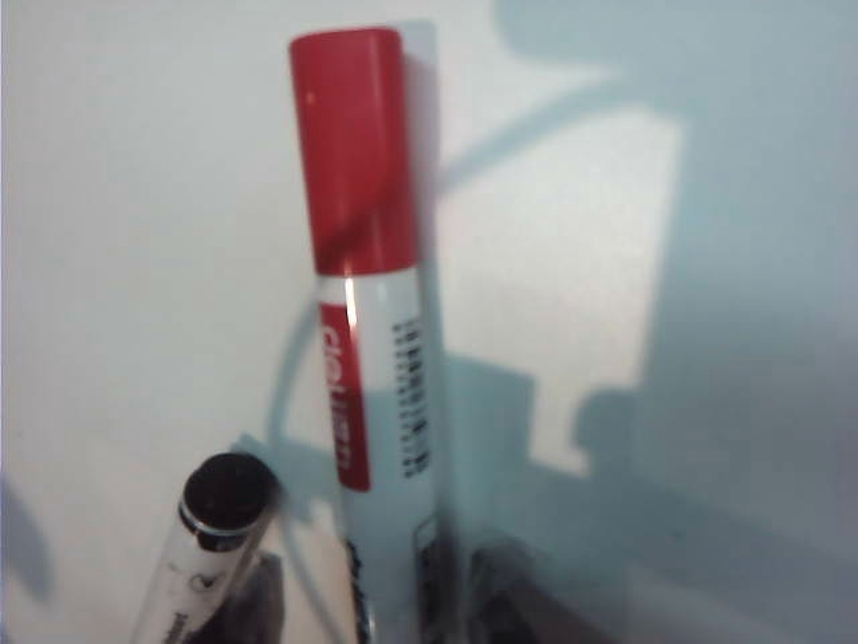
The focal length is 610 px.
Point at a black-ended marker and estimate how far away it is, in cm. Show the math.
Location: (228, 497)
Endpoints: (168, 541), (241, 567)
Size in the image = sqrt((241 - 168)^2 + (567 - 541)^2) = 77 px
Physical size ≈ 1.5 cm
Depth = focal length * physical size / size in the image = 610 * 1.5 / 77 = 11.9 cm
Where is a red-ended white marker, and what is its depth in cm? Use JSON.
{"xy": [346, 73], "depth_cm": 7.6}
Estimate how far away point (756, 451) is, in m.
0.078
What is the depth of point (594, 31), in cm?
7.4
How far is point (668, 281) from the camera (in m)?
0.077
